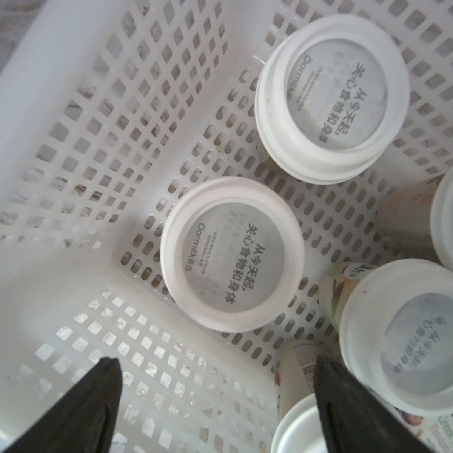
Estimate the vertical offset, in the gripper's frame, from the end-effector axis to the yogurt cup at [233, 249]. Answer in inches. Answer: Up by 1.0 inches
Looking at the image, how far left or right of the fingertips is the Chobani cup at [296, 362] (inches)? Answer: Right by 2.0 inches
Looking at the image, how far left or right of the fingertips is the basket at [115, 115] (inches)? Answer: Left by 2.1 inches
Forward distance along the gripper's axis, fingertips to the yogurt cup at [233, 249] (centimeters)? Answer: 3.9 centimeters
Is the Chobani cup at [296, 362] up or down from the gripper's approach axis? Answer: Down
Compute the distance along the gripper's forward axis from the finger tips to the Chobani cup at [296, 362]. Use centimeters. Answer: 5.5 centimeters
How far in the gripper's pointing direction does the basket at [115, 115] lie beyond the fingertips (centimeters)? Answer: 7.5 centimeters
